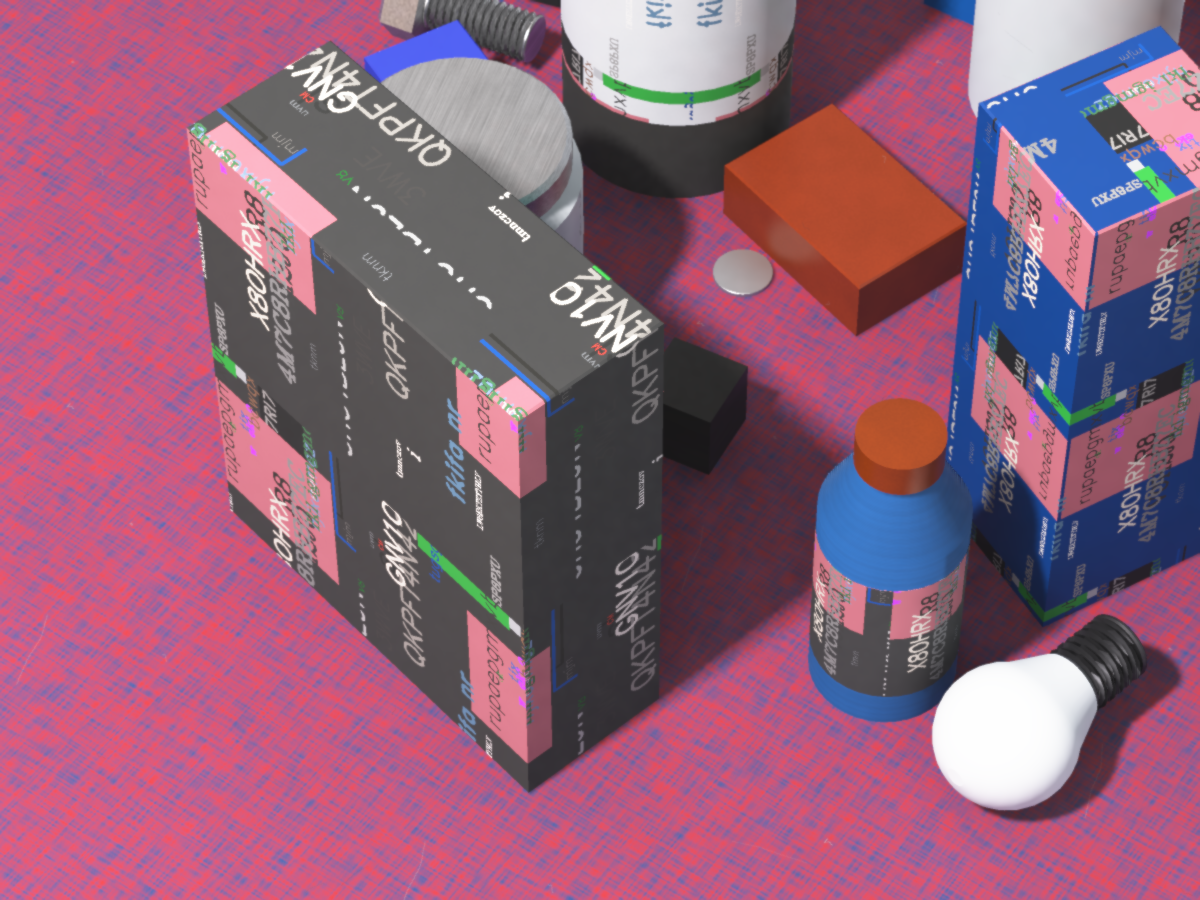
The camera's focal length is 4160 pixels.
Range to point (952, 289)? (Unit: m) 1.55
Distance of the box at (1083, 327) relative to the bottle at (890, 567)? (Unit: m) 0.10
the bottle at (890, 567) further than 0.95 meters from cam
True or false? true
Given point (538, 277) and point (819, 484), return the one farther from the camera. point (819, 484)
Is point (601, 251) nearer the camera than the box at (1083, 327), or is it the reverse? box at (1083, 327)
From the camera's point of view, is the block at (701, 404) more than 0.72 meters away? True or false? true
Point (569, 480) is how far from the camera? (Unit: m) 1.30
